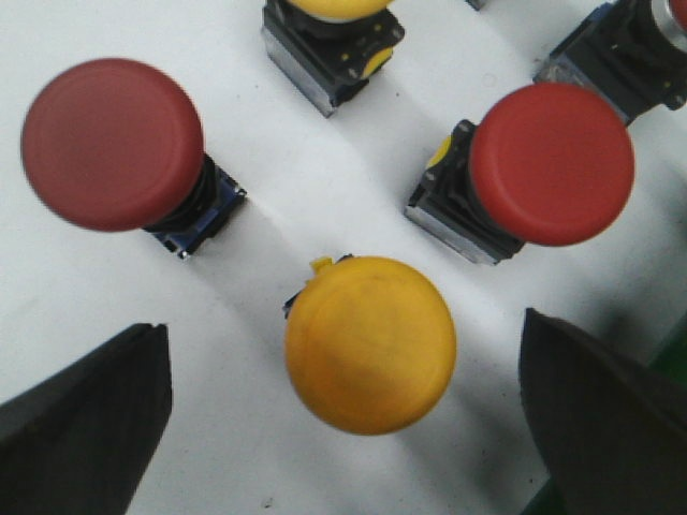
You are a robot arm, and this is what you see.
How far is point (277, 175) from me, looking through this camera in metres? Roughly is fine. Tell me briefly. -> The distance between the lens and point (277, 175) is 0.19 meters.
Looking at this photo, would you say point (528, 340) is nearer to the camera than point (71, 297)? True or false? -> true
Please give distance of point (685, 472) from point (263, 52). [metres] Roughly is fine. Tell me briefly. -> Measured in 3D, the distance from point (685, 472) to point (263, 52) is 0.18 meters.
